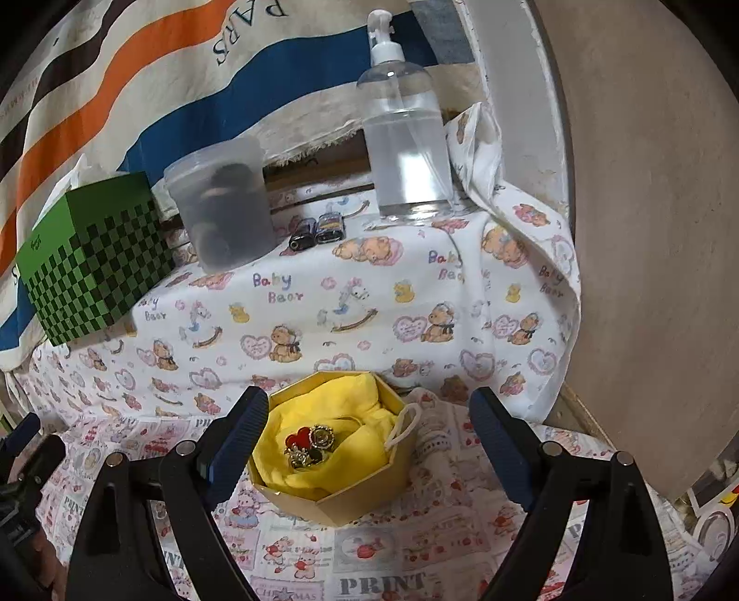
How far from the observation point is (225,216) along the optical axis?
0.652 feet

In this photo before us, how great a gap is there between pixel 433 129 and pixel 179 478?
26.7 centimetres

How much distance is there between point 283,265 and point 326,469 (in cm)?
14.5

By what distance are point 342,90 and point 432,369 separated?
0.28m

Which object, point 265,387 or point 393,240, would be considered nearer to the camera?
point 393,240

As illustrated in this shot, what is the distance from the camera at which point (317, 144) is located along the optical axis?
0.740 ft

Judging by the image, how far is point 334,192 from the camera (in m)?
0.30

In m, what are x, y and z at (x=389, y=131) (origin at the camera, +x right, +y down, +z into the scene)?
(0.016, -0.153, 0.206)

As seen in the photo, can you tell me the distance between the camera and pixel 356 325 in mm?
228

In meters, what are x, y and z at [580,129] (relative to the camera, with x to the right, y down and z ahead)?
(0.162, -0.140, 0.137)

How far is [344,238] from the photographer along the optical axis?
216mm

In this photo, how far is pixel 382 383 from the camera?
0.21 m

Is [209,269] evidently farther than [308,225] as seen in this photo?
No

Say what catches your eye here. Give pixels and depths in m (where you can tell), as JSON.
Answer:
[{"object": "hexagonal tan box", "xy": [344, 494], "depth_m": 0.138}, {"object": "clear spray bottle", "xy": [404, 134]}, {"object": "wooden panel", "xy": [647, 231]}]

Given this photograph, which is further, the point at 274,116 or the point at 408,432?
the point at 274,116

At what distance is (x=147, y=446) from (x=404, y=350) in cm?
31.1

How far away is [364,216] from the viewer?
268 millimetres

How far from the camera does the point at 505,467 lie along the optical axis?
2.79 inches
